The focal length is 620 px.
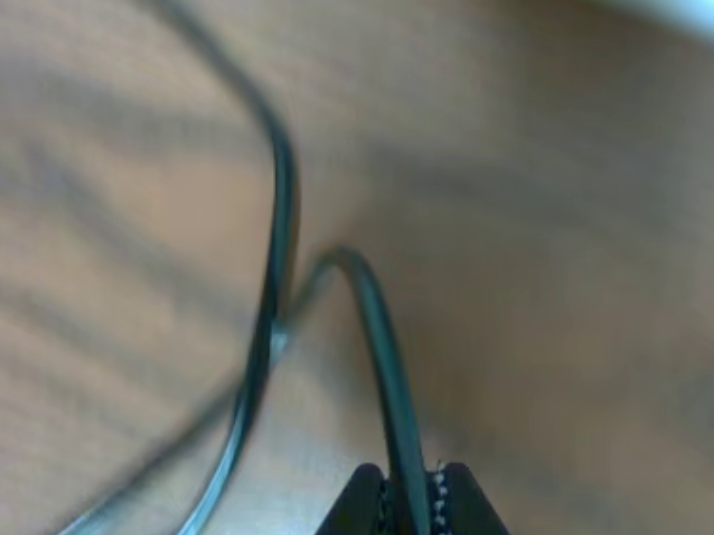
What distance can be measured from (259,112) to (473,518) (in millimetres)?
138

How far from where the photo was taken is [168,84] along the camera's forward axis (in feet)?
0.608

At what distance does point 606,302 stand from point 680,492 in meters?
0.053

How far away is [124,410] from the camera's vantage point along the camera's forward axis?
0.557 ft

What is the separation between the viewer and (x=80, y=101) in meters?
0.187

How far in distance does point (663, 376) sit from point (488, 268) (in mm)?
55

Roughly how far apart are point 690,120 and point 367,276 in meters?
0.103

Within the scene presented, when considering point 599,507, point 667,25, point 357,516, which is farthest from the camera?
point 667,25

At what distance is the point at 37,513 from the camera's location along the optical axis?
0.167m

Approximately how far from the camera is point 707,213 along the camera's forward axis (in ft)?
0.543

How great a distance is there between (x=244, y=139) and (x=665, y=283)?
0.411ft

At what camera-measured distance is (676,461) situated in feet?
0.508

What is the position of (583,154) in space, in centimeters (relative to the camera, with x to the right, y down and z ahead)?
(6.5, -3.2, 17.1)

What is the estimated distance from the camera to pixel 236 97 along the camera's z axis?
0.183 meters

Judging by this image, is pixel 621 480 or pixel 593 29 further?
pixel 593 29

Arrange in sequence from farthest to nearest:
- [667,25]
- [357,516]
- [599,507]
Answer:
[667,25] → [599,507] → [357,516]

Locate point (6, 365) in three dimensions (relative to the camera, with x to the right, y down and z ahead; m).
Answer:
(-0.095, 0.027, 0.175)

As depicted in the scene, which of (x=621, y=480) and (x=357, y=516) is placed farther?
(x=621, y=480)

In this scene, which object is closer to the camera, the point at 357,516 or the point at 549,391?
the point at 357,516

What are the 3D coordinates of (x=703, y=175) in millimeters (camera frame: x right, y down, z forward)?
(99, -26, 167)

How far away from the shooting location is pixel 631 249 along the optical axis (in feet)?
0.543

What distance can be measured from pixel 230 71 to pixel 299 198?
4.4cm

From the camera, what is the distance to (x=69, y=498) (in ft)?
0.549
